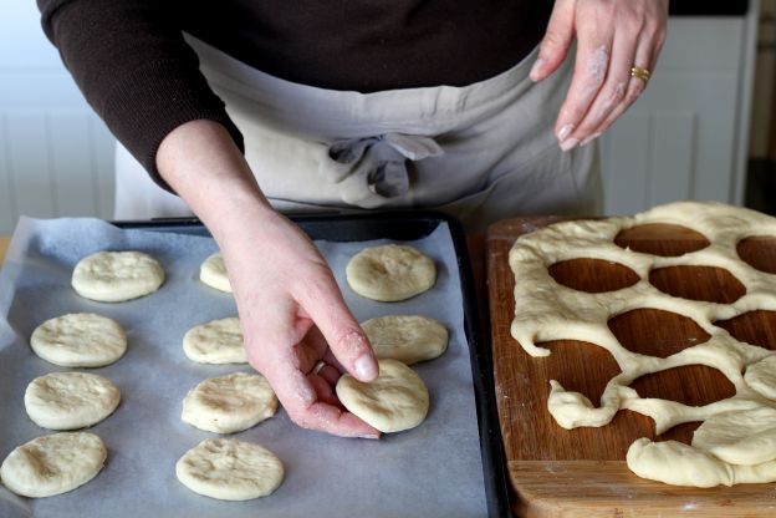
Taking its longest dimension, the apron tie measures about 0.1 m.
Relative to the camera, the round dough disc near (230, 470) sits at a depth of 1.2 m.
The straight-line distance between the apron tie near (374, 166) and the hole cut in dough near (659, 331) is 0.3 m.
